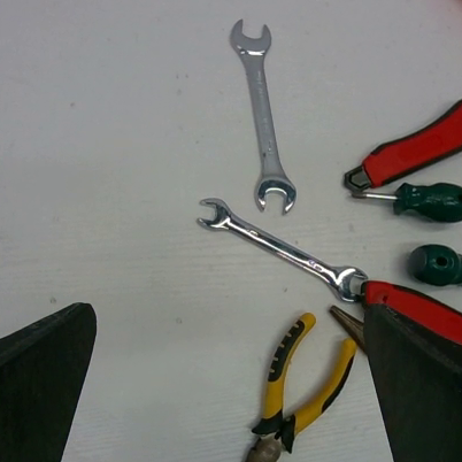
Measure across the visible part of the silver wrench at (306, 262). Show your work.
Actual size ~ 13.0 cm
Edge pixels: (215, 216), (361, 290)
Size in pixels = sqrt((361 - 215)**2 + (290 - 216)**2) = 164 px
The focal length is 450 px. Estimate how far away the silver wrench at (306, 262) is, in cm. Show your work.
Distance from the camera = focal length * actual size / size in pixels = 450 * 13.0 / 164 = 35.7 cm
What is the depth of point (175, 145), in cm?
35.5
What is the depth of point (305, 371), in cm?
34.3
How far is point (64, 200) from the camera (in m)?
0.334
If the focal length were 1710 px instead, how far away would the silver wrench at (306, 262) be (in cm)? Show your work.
Distance from the camera = focal length * actual size / size in pixels = 1710 * 13.0 / 164 = 135.5 cm
